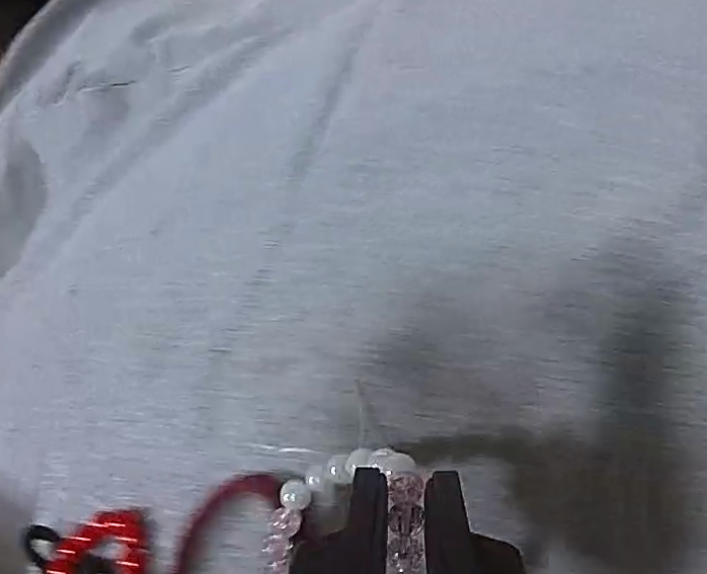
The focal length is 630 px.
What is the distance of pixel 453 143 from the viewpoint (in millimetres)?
226

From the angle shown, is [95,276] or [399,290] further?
[95,276]

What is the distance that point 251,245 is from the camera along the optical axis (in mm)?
252

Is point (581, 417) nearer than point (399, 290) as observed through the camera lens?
Yes

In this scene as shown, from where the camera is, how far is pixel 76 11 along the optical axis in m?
0.542

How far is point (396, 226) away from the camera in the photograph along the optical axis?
0.698 ft

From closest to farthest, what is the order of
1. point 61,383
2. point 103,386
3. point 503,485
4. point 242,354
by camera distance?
point 503,485, point 242,354, point 103,386, point 61,383

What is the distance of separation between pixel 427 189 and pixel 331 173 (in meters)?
0.054

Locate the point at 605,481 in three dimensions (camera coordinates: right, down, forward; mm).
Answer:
(56, 43, 126)

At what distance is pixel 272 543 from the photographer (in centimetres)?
15.6

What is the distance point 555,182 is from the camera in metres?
0.187

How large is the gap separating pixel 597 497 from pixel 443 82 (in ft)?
0.618

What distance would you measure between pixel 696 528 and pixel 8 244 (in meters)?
0.504

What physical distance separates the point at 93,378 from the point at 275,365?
11.3cm

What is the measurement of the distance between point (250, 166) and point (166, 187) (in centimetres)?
7.0

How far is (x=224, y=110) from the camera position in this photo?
1.196 ft

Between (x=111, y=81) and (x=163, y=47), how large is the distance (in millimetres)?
51

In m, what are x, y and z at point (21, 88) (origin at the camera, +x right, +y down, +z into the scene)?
(-0.332, -0.201, 0.540)

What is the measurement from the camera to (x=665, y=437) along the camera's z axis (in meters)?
0.124

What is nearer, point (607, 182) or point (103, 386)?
point (607, 182)

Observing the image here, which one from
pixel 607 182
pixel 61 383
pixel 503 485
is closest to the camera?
pixel 503 485

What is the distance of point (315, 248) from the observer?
0.749 feet

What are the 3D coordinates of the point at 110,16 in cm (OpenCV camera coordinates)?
(-23.6, -26.2, 53.2)
